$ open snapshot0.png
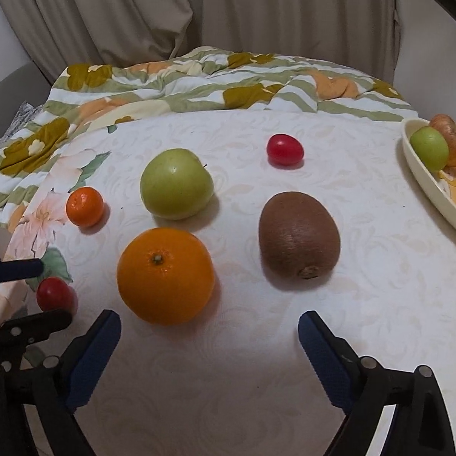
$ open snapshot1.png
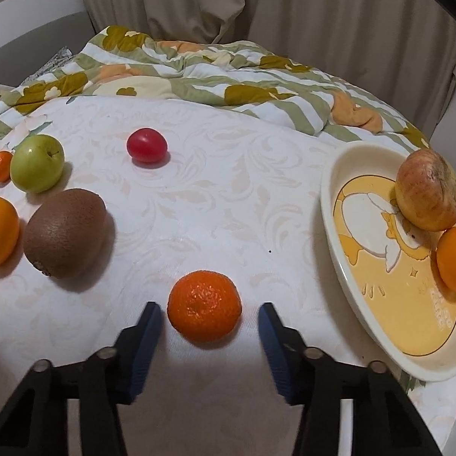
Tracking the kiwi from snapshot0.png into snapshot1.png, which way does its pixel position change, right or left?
Left
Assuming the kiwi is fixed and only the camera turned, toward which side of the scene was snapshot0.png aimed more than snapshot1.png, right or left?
Left
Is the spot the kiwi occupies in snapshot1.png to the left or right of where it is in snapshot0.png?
Left
